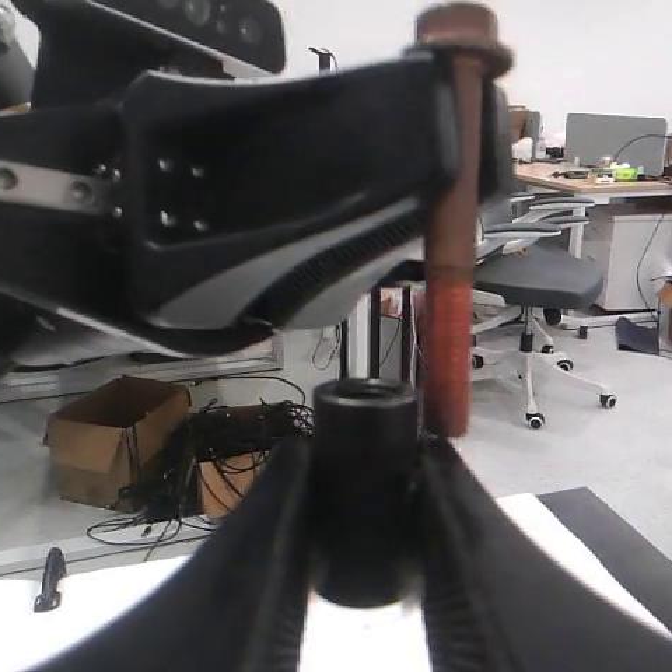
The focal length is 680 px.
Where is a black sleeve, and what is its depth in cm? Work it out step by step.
Position in the image: (366, 420)
Edges: (358, 608), (367, 378)
Span in the image = √((367 - 358)² + (608 - 378)²) = 230 px
Real span ≈ 3.4 cm
Depth = focal length · real span / span in the image = 680 · 3.4 / 230 = 10.1 cm
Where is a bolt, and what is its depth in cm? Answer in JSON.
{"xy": [450, 321], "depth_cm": 11.4}
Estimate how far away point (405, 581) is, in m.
0.107
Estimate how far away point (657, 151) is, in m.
3.494
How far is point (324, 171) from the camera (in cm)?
12.7
